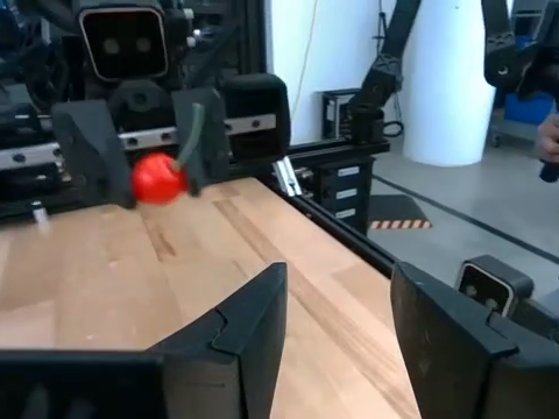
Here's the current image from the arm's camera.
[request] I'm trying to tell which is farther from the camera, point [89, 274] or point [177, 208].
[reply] point [177, 208]
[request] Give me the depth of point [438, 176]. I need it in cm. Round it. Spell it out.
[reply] two hundred seventy-eight centimetres
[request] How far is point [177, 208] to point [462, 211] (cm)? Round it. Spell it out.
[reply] two hundred twelve centimetres
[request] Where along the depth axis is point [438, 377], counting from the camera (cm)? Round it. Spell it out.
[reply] seven centimetres
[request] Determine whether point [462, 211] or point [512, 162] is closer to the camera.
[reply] point [462, 211]
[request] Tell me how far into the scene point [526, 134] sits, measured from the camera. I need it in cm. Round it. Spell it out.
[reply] two hundred ninety-four centimetres
